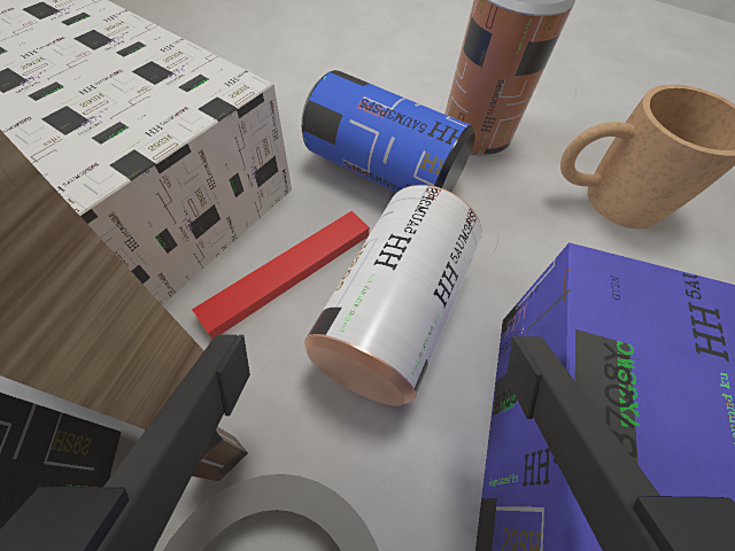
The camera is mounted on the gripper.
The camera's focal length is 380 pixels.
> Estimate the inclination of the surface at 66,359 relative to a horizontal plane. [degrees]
90 deg.
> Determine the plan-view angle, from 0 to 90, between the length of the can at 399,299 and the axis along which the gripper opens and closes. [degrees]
65 deg.
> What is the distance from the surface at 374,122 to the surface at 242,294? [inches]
5.9in.
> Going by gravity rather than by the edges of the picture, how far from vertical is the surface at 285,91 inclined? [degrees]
90 deg.
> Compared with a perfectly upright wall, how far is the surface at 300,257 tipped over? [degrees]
90 deg.
